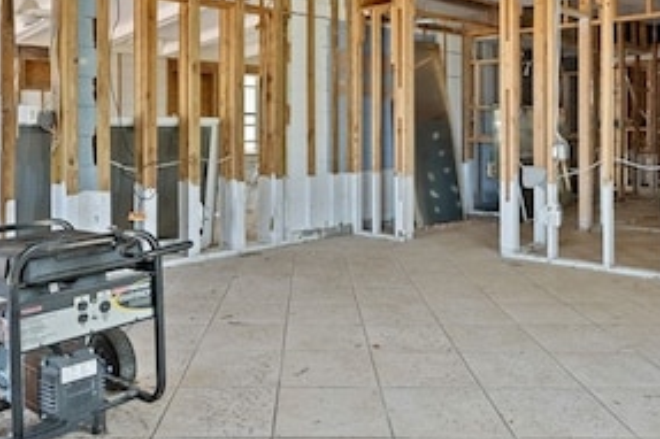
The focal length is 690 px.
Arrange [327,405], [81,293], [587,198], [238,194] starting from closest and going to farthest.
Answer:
[81,293] → [327,405] → [238,194] → [587,198]

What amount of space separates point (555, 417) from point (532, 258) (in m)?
3.35

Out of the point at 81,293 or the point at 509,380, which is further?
the point at 509,380

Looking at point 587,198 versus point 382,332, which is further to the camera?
point 587,198

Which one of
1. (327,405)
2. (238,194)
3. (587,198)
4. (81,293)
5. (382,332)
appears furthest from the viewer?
(587,198)

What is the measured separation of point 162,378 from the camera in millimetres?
2918

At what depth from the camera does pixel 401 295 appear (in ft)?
16.4

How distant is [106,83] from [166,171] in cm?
121

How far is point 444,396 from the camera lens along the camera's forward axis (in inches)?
126

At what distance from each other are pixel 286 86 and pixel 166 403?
4.27 meters

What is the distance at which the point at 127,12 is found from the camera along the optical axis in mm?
8242

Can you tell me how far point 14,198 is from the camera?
4855mm

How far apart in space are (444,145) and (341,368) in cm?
537

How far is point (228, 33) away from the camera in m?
6.25

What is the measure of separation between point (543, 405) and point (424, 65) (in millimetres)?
5777

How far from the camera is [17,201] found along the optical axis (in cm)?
501

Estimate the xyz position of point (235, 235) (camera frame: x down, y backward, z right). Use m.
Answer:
(0.13, -6.47, -0.90)

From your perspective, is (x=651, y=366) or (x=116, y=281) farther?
(x=651, y=366)

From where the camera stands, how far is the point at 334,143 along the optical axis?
7.40 meters

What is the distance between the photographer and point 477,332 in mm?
4160

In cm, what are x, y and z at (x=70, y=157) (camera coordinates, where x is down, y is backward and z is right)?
(-48, -509, -197)

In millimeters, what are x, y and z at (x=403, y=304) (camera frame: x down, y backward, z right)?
(550, -4755, 482)

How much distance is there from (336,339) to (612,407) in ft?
4.86
